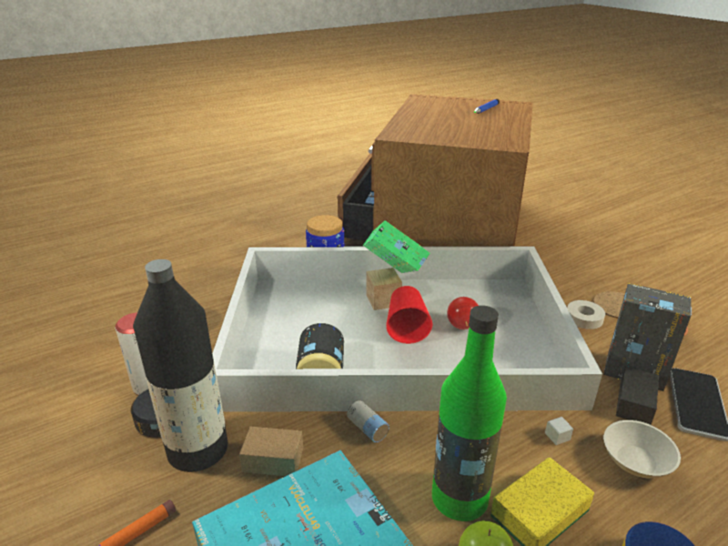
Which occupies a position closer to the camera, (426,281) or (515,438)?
(515,438)

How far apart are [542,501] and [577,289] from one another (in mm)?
590

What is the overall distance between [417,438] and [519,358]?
0.864 feet

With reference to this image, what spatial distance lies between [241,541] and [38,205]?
1.272m

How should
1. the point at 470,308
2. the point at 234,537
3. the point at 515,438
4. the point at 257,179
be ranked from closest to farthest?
the point at 234,537 → the point at 515,438 → the point at 470,308 → the point at 257,179

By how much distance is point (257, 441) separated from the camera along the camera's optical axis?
807 millimetres

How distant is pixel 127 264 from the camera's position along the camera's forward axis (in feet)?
4.259

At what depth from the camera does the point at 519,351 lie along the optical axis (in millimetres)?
1029

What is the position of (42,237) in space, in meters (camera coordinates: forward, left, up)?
(1.407, 0.786, 0.086)

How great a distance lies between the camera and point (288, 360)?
1.008m

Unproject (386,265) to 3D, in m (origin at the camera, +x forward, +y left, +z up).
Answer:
(1.218, -0.047, 0.016)

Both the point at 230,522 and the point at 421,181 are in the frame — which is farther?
the point at 421,181

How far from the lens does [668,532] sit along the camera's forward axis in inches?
27.12

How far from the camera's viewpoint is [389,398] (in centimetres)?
89.4

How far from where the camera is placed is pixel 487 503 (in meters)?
0.748

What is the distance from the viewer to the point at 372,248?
3.641ft

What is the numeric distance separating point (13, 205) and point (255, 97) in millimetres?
1219
